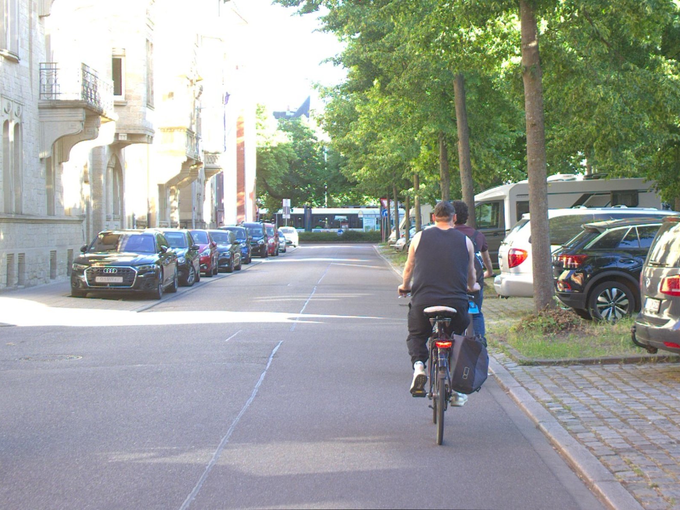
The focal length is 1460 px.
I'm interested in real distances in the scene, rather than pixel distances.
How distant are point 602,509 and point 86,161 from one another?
1331 inches

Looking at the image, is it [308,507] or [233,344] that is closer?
[308,507]

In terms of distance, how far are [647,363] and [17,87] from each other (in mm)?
20638

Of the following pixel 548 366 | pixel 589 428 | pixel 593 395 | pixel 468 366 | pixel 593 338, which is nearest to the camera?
pixel 468 366

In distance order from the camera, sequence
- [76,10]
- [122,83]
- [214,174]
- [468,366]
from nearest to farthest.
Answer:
1. [468,366]
2. [76,10]
3. [122,83]
4. [214,174]

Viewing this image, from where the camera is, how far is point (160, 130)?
46.7 meters

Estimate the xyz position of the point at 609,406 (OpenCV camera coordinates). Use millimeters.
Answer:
(2252, 1252, 12127)

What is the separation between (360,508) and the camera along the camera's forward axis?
25.9ft

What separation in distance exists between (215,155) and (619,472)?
55299 mm

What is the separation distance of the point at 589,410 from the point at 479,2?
8.80 metres

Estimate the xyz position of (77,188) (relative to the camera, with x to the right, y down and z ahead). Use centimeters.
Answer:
(-704, -176, 3918)

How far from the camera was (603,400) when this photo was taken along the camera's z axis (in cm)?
1251

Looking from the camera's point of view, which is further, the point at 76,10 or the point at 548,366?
the point at 76,10

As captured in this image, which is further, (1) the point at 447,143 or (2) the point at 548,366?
(1) the point at 447,143

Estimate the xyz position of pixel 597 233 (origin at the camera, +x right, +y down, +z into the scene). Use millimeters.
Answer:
(3811, -307, 21523)

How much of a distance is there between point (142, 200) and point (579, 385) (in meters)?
40.3

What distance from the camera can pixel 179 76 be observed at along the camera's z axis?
5738 cm

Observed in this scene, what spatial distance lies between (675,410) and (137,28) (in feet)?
119

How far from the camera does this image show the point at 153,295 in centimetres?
3089

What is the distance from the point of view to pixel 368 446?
33.3 feet

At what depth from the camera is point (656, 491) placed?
847 cm

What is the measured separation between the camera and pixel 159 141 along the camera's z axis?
5663cm

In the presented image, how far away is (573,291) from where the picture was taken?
2137 centimetres
